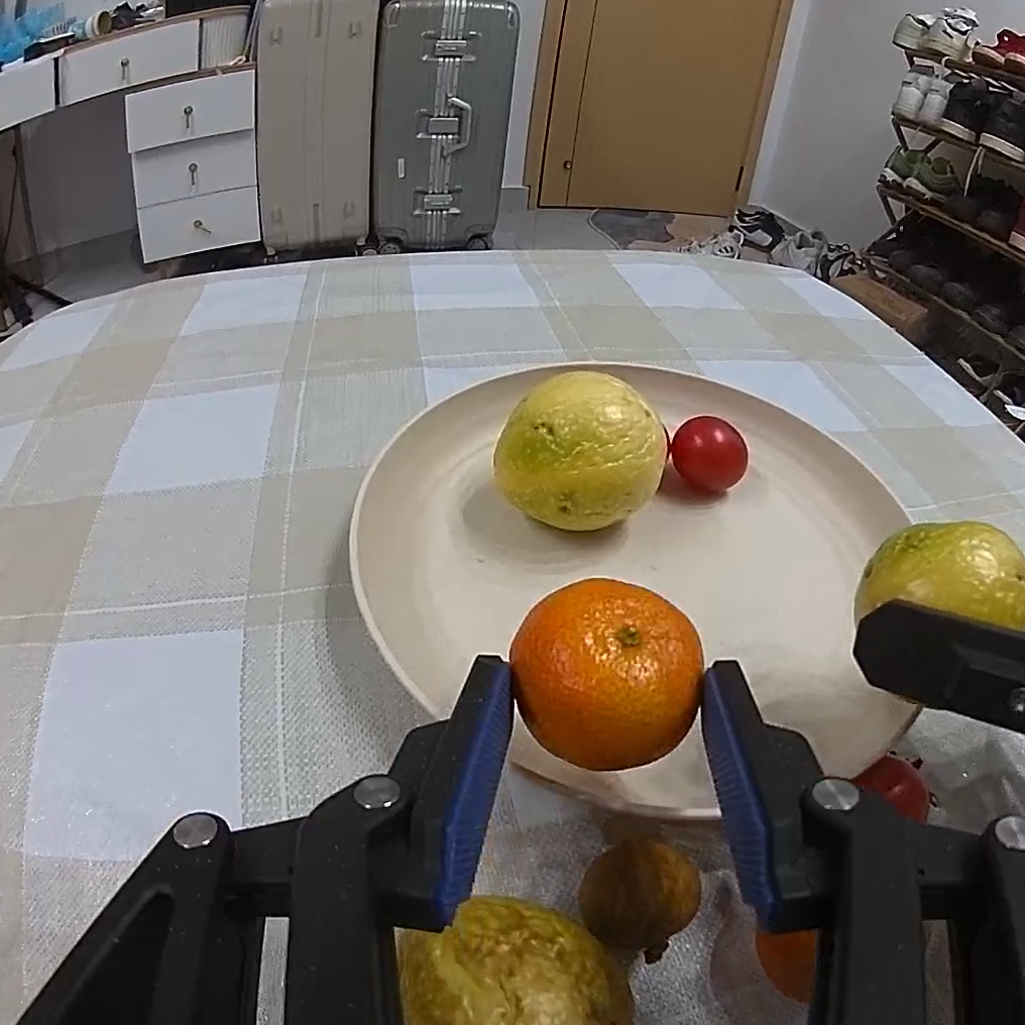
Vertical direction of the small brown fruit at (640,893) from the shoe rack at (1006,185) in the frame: down
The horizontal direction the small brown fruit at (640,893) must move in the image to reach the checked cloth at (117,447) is left.
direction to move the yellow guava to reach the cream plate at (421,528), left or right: left
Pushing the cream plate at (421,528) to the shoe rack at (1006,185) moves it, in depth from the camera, farther
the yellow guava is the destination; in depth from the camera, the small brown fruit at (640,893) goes farther
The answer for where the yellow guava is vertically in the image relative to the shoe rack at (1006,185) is down.
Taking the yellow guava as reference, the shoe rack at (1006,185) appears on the right side in the photo.
